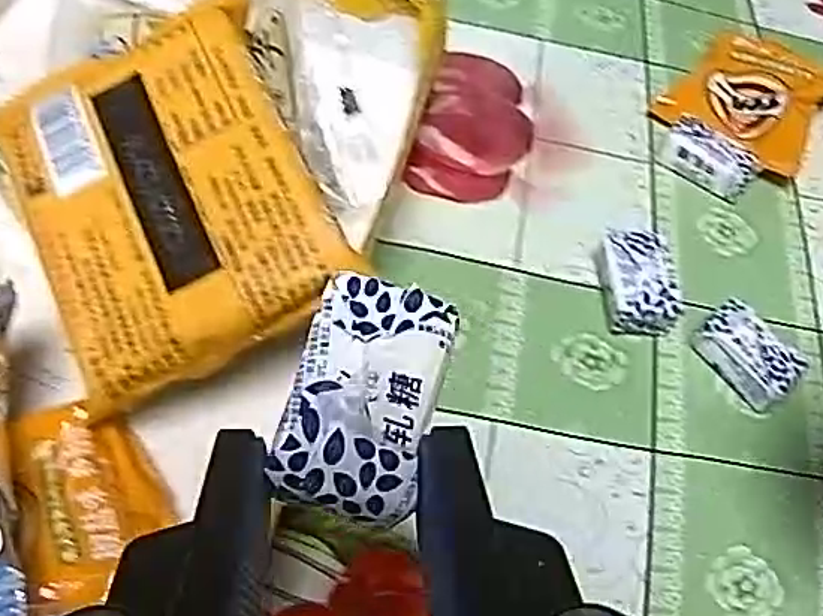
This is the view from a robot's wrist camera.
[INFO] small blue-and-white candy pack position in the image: (370,396)
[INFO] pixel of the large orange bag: (168,210)
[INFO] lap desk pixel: not in frame
